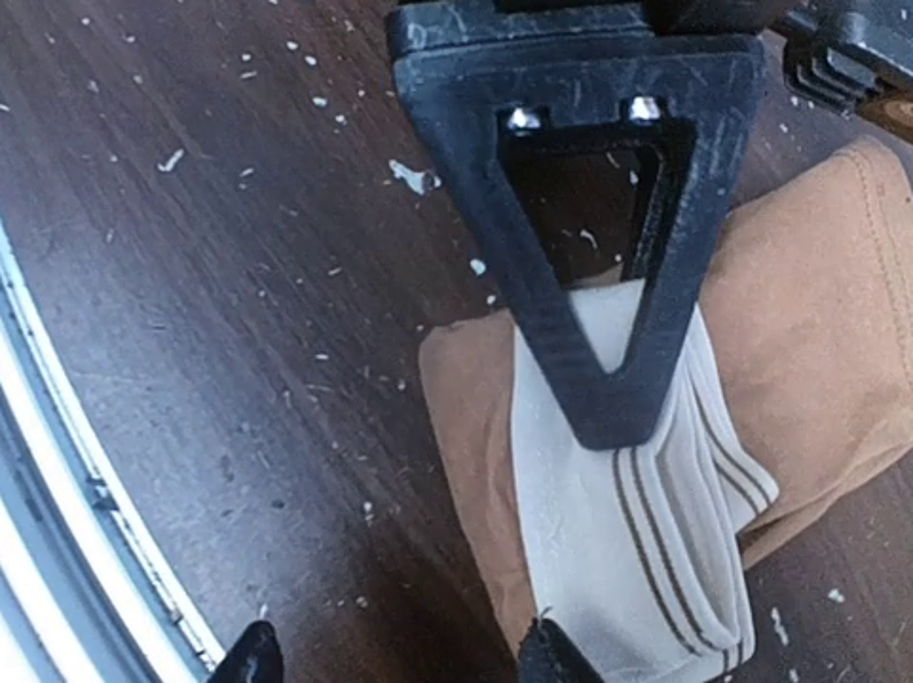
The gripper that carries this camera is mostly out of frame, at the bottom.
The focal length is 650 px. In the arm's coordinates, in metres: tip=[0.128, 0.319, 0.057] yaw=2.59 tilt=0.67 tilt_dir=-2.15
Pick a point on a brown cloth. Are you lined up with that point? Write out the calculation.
Brown cloth: pixel (849, 334)
Spot straight below the gripper: (396, 596)
Gap right in the picture ≈ 0.111 m
Gap up in the picture ≈ 0.054 m
Picture right, in the arm's axes = (cos(yaw), sin(yaw)) = (cos(2.59), sin(2.59)) = (-0.852, 0.524)
Picture up, in the arm's axes = (-sin(yaw), cos(yaw)) = (-0.524, -0.852)
Move = gap right * picture right + gap up * picture up = 0.111 * (-0.852, 0.524) + 0.054 * (-0.524, -0.852) = (-0.123, 0.012) m
New position = tip + move = (0.128, 0.319) + (-0.123, 0.012) = (0.005, 0.331) m
Length of the move = sqrt((-0.123)^2 + 0.012^2) = 0.124 m
Lined up (within 0.02 m)? 0.124 >= 0.02, so no
